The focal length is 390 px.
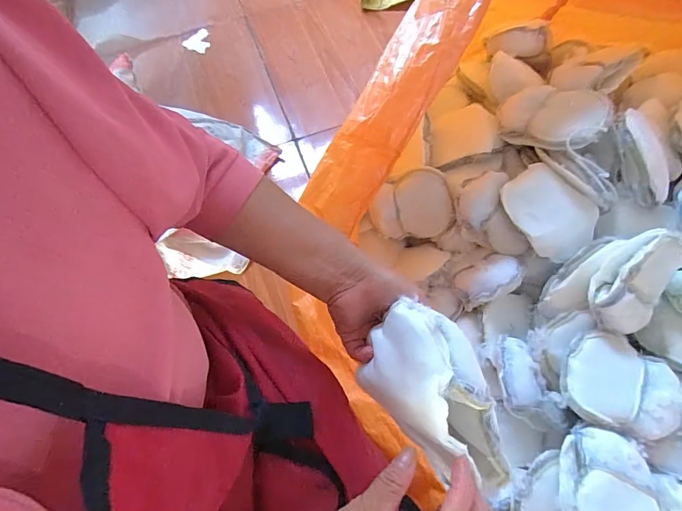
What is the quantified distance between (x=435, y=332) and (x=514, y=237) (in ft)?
1.581

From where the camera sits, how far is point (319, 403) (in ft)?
1.268

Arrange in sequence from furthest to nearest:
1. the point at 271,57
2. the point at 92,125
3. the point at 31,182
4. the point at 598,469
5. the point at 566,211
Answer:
the point at 271,57 > the point at 566,211 > the point at 598,469 > the point at 92,125 > the point at 31,182

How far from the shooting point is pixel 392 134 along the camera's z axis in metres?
0.606

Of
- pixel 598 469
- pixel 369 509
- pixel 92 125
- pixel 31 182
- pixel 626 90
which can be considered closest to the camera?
pixel 31 182

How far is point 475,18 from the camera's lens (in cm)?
57.0

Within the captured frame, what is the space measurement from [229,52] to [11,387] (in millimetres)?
1294

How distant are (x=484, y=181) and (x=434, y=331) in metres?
0.490

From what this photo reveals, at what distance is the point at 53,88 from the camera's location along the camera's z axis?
176 millimetres

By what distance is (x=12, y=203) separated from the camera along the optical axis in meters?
0.163

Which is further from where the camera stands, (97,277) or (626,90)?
(626,90)

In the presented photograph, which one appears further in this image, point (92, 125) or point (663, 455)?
point (663, 455)

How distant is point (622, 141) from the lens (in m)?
0.655

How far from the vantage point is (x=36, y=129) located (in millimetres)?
170

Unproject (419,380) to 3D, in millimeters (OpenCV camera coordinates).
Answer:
(60, 96, 296)

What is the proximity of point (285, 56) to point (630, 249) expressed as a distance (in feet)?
3.491

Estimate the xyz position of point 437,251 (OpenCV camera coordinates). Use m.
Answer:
(0.201, -0.007, 0.807)

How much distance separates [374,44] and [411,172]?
75.6cm

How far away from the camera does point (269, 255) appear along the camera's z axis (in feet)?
1.238

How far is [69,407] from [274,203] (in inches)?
9.72

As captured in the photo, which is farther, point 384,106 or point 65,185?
point 384,106

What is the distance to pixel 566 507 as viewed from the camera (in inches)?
20.05

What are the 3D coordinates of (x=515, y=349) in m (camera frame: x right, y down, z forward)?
(0.291, 0.157, 0.648)
